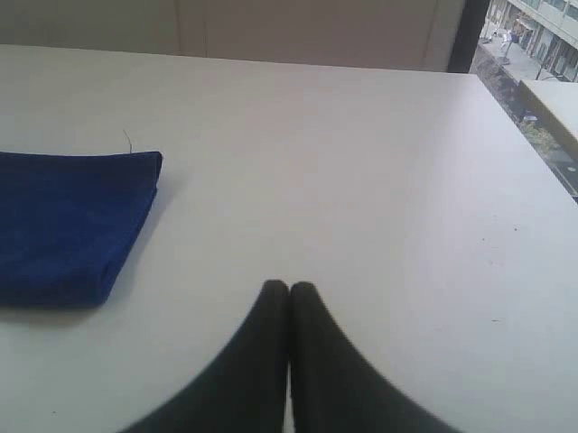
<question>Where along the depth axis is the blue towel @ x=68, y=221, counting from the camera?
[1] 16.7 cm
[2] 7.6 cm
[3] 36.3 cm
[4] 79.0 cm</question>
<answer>[3] 36.3 cm</answer>
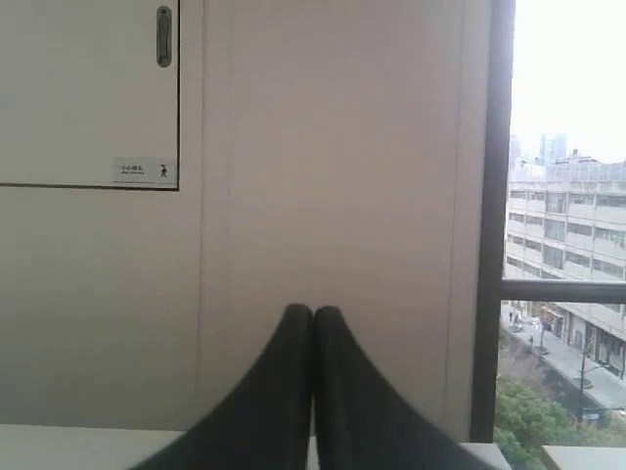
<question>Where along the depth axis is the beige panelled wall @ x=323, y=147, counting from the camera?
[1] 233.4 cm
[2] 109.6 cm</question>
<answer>[2] 109.6 cm</answer>
